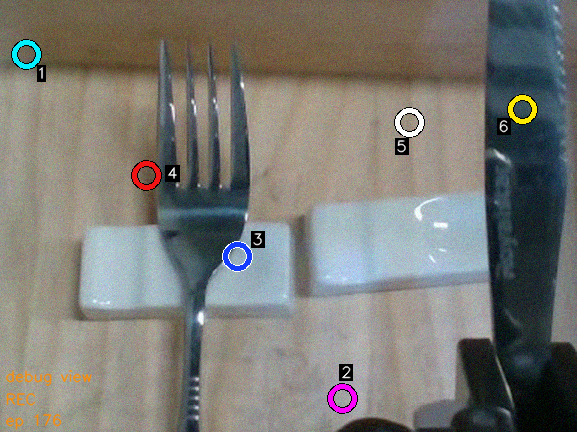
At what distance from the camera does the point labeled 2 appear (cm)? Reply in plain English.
Roughly 33 cm from the viewpoint.
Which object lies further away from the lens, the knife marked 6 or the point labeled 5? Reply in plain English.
The point labeled 5, I'd say.
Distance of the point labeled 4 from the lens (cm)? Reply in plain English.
Somewhere near 36 cm.
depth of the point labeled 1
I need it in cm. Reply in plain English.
Close to 36 cm.
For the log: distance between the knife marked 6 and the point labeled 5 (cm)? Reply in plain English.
roughly 20 cm
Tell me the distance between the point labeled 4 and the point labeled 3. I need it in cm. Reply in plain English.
It's about 6 cm.
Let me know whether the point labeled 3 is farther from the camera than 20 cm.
Yes.
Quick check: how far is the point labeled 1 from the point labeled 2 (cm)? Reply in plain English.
It comes to 18 cm.
